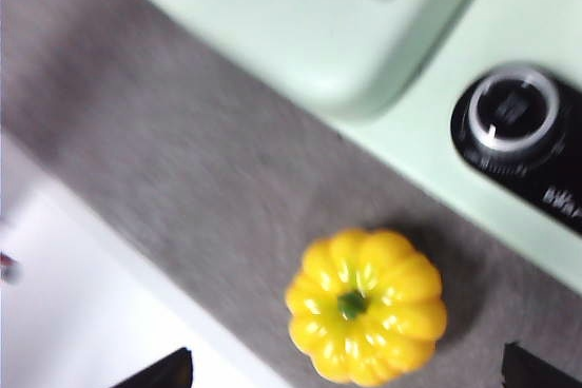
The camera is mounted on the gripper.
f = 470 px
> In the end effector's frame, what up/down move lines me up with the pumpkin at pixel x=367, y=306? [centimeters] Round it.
4 centimeters down
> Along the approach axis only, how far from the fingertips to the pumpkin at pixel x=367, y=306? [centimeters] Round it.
10 centimeters
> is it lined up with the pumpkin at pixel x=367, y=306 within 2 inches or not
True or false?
true
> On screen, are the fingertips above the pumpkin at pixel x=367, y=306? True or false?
false
